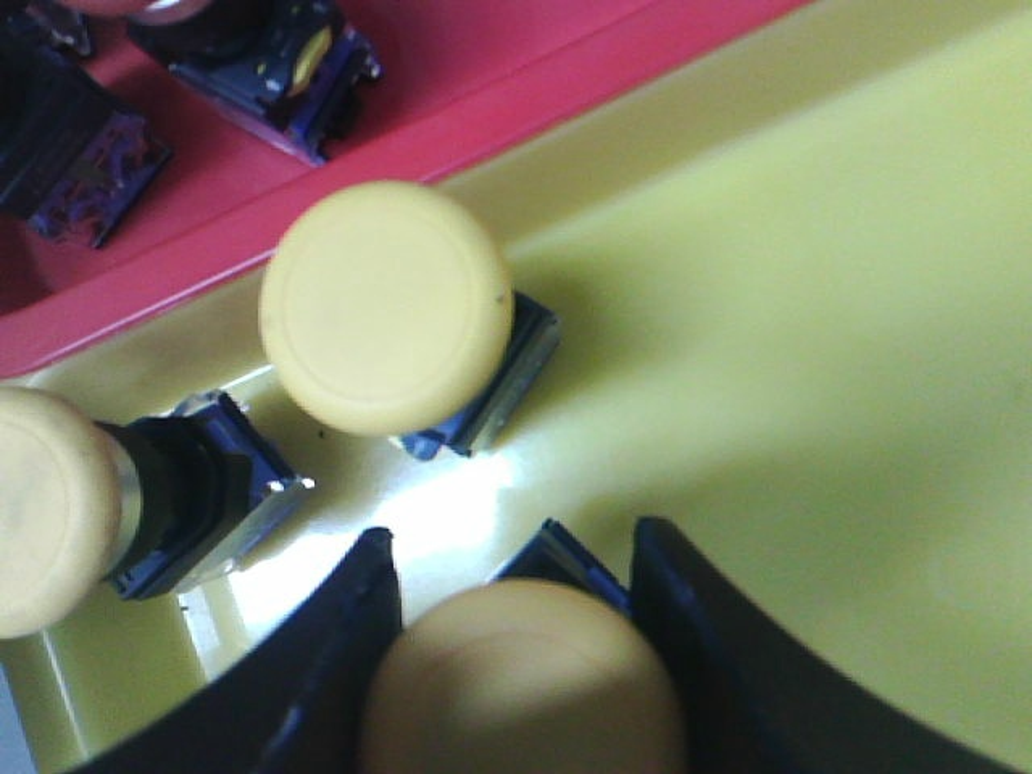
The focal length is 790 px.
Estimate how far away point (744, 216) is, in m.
0.190
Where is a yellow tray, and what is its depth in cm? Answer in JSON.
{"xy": [776, 245], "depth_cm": 18.8}
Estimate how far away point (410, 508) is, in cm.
19.1
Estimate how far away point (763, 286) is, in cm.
18.7
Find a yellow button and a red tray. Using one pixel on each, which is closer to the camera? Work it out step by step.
Yellow button: pixel (389, 286), depth ≈ 11.8 cm
Red tray: pixel (442, 121), depth ≈ 17.1 cm
Comparison: 11.8 < 17.1
Closer to the camera: yellow button
